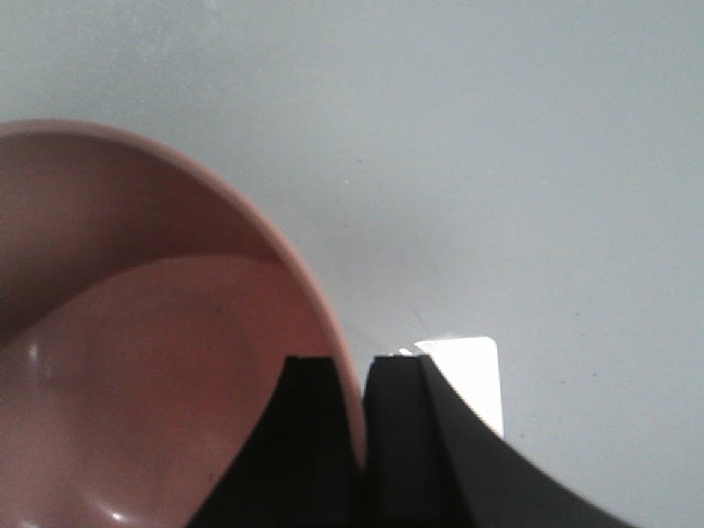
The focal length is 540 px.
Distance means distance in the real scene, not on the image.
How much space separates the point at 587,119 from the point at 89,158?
18.6cm

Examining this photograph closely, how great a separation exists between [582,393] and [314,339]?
11.9 centimetres

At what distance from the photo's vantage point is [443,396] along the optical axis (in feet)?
0.301

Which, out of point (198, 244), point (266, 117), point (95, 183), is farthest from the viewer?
point (266, 117)

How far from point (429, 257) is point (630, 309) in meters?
0.086

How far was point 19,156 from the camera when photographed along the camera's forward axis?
0.130 meters

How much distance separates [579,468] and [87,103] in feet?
0.802

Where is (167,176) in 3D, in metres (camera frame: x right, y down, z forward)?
(-0.051, -0.021, 0.154)

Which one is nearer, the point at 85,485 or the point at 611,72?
the point at 85,485

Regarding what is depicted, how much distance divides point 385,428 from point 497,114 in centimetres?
16.8

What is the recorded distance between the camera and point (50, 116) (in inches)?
8.38

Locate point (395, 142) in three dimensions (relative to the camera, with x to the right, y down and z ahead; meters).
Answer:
(0.019, -0.044, 0.217)

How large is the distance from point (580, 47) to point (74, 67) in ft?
0.662

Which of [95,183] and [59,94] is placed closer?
[95,183]

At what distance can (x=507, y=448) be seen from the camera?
7.9 cm

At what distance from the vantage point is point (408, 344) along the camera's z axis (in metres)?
0.219

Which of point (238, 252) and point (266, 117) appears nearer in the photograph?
point (238, 252)

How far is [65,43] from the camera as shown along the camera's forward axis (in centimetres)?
21.3

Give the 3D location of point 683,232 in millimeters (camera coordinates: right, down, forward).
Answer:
(137, -8, 224)

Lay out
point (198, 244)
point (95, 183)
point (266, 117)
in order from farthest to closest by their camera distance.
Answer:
point (266, 117) > point (198, 244) > point (95, 183)

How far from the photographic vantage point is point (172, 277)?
0.164 m

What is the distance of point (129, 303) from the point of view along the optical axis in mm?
165

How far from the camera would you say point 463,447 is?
0.078m
